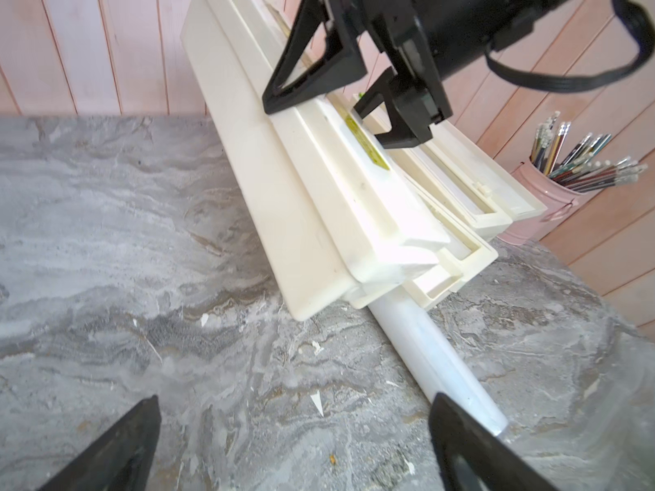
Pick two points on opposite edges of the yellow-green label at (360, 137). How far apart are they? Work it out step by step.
True span ≈ 4.4 cm
Edges: (345, 117), (384, 168)
Apparent span = sqrt((384 - 345)^2 + (168 - 117)^2) = 64 px
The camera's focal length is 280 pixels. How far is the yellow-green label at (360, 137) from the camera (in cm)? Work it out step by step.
Distance from the camera = focal length * true span / apparent span = 280 * 4.4 / 64 = 19.2 cm
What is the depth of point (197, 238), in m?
0.33
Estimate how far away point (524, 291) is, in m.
0.41
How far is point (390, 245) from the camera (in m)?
0.14
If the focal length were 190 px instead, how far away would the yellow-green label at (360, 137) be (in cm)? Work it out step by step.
Distance from the camera = focal length * true span / apparent span = 190 * 4.4 / 64 = 13.1 cm
